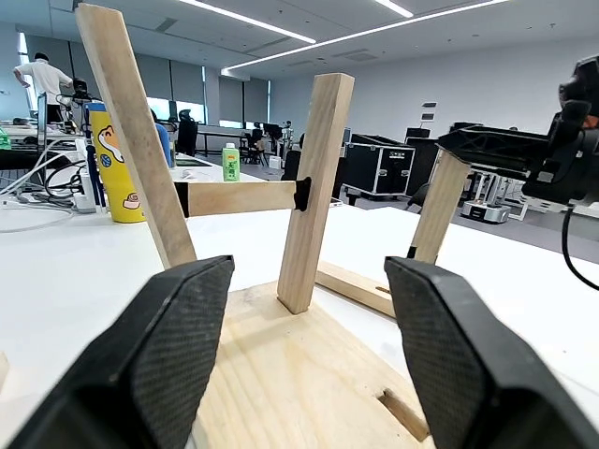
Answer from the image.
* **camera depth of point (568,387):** 9.4 in.
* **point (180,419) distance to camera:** 2.6 in.
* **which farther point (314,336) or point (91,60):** Point (314,336).
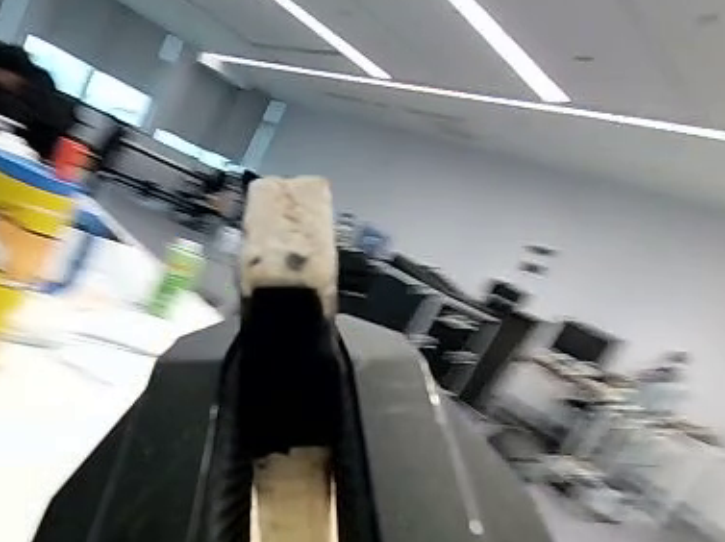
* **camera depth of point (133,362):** 28.3 in.
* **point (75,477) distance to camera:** 2.3 in.
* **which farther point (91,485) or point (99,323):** Point (99,323).
